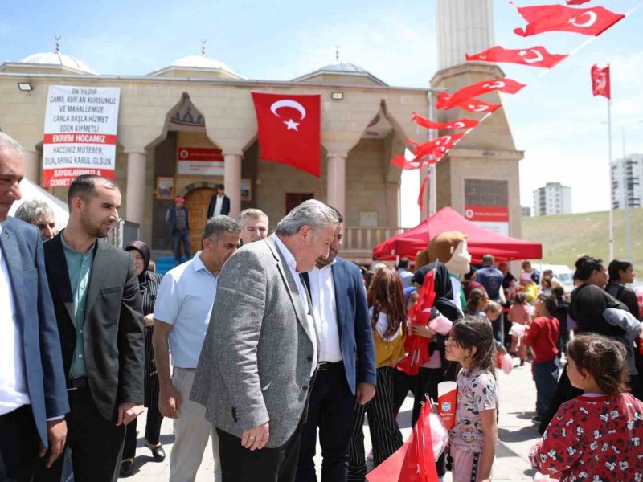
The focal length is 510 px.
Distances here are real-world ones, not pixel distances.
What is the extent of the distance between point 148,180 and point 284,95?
24.6 ft

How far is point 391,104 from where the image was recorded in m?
17.1

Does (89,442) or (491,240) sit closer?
(89,442)

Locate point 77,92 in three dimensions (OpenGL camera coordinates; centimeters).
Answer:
(-762, 464, -1615)

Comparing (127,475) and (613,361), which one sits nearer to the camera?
(613,361)

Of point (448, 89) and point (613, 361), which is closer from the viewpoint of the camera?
point (613, 361)

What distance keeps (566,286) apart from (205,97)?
17100 millimetres

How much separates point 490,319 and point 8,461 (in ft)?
24.4

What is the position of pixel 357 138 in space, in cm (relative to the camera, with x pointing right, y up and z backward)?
(120, 343, -1700)

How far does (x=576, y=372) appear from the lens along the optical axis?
8.36ft

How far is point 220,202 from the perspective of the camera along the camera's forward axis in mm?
14543

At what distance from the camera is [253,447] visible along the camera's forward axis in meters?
2.22

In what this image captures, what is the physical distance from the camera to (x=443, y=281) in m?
4.46

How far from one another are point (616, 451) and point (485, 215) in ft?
51.9

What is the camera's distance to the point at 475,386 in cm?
307

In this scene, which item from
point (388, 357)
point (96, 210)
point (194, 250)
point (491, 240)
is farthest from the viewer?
point (194, 250)

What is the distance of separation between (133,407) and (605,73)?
21.4 m

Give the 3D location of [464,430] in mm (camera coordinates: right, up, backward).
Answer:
(866, -1154, -3072)

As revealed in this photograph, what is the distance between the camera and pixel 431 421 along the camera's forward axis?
2871 millimetres

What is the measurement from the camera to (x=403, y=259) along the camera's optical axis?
11.4m

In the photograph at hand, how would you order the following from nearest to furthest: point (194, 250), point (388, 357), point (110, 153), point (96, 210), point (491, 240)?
point (96, 210) → point (388, 357) → point (491, 240) → point (110, 153) → point (194, 250)

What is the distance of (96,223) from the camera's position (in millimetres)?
2740

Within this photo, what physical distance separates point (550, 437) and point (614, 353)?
0.52 meters
